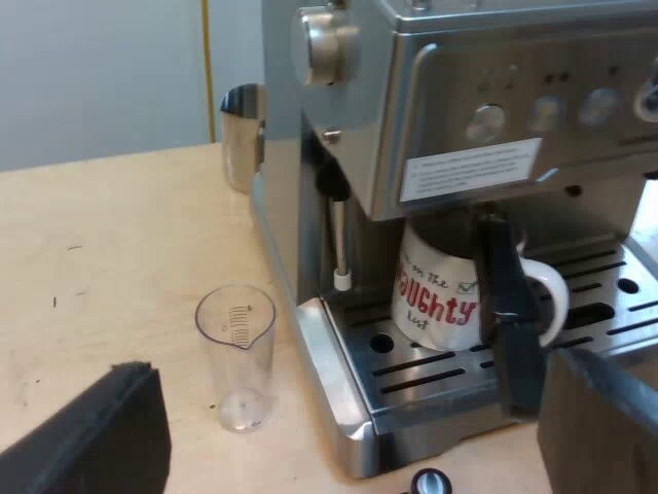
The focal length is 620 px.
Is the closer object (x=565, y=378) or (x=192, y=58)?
(x=565, y=378)

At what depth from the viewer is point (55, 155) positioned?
1074mm

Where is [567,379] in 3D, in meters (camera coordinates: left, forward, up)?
(-0.039, 0.107, -0.020)

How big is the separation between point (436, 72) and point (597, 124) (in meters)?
0.101

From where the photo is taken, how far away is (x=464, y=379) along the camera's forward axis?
1.457ft

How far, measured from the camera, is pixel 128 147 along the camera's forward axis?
3.666 feet

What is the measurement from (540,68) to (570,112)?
0.116 feet

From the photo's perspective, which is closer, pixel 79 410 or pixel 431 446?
pixel 79 410

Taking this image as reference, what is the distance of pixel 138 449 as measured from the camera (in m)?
0.104

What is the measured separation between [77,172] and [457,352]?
1.505ft

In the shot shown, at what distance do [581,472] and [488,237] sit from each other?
24.3 cm

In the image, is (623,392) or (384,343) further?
(384,343)

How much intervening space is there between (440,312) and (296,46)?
20.3 cm

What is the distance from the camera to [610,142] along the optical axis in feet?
1.037

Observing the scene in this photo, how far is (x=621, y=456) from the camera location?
91 millimetres

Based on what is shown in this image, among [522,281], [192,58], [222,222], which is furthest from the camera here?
[192,58]

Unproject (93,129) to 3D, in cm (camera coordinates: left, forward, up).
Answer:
(41.6, 106.9, 22.7)

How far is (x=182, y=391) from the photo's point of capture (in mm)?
489

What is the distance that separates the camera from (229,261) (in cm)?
59.4

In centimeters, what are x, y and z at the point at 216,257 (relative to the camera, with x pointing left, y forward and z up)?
(11.6, 59.7, 0.5)

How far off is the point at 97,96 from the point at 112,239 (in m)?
0.529

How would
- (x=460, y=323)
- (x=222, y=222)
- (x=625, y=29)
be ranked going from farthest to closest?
1. (x=222, y=222)
2. (x=460, y=323)
3. (x=625, y=29)

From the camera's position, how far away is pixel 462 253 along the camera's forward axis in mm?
401
